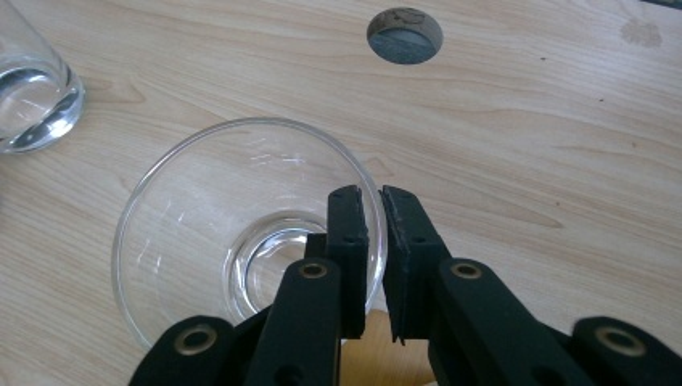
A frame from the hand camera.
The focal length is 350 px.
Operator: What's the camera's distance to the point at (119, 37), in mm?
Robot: 230 mm
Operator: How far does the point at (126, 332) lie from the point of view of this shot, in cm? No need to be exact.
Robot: 16 cm
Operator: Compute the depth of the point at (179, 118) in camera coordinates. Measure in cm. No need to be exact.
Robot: 21 cm
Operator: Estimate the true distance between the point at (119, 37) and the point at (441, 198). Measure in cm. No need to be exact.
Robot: 23 cm
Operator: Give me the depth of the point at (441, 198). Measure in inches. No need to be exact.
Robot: 7 in
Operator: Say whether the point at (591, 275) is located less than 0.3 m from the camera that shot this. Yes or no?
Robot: Yes
